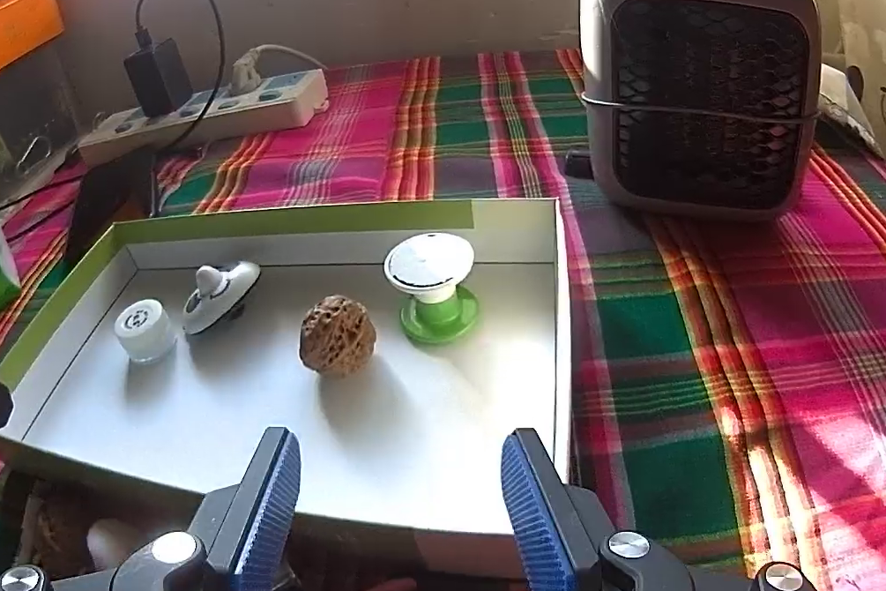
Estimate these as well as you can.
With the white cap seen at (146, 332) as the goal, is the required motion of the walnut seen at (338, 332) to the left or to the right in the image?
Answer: left
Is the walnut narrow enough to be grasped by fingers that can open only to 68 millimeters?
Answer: yes
